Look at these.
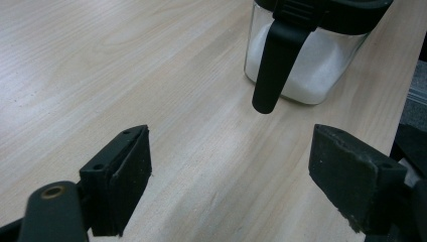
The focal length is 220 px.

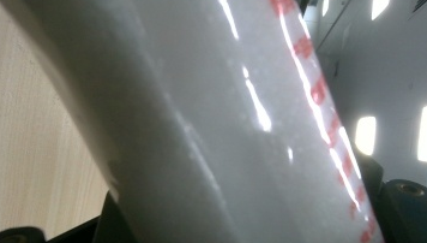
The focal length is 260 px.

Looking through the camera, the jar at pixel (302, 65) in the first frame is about 14.5cm away.
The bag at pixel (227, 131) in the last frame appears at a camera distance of 5.3cm.
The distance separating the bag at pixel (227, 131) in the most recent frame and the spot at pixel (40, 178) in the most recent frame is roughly 21.9cm.
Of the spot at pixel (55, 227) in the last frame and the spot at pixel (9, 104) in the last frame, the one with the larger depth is the spot at pixel (55, 227) in the last frame.
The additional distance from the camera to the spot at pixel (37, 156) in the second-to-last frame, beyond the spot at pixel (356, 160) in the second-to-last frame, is 7.8cm.
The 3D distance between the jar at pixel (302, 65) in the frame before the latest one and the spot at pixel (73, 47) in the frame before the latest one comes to 21.2cm.
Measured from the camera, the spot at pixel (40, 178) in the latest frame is 21.5cm away.
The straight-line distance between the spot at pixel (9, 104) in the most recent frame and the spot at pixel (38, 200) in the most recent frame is 8.4cm.
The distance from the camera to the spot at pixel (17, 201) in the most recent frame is 19.7cm.
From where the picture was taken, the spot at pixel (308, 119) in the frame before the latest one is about 16.9cm away.
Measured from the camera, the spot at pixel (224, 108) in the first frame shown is 17.4cm away.
